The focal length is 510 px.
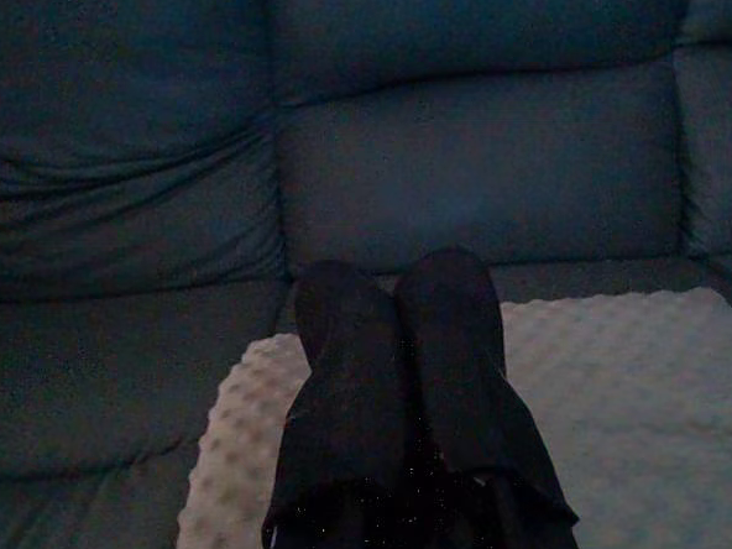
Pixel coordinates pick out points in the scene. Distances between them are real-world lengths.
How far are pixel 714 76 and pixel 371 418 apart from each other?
74.7 cm

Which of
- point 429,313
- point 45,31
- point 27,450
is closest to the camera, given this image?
point 429,313

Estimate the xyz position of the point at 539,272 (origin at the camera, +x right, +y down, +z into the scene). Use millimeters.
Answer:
(209, -2, 604)

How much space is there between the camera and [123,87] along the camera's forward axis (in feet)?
1.881

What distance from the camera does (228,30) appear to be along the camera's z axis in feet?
1.951

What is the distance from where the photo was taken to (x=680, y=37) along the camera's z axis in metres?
0.618

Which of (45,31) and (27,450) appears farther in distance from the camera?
(45,31)

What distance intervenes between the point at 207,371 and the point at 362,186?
29.8 cm

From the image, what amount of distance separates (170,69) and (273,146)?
5.96 inches

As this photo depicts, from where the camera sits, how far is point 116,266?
618mm

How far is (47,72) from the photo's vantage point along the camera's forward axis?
55.7cm

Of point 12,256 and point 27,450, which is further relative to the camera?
point 12,256

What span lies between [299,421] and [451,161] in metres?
0.594

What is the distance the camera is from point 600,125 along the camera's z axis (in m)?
0.620

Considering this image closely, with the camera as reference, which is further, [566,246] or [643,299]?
[566,246]

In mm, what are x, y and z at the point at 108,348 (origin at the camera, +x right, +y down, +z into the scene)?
(-270, 77, 520)

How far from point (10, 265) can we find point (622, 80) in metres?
0.791

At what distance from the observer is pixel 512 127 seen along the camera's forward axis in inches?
24.45

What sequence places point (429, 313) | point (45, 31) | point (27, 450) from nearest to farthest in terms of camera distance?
1. point (429, 313)
2. point (27, 450)
3. point (45, 31)

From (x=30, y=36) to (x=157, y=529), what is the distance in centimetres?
53.3

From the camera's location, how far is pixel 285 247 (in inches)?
26.02

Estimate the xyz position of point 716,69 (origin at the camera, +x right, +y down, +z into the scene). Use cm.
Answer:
(42.8, -25.0, 61.6)

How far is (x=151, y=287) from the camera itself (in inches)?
24.75
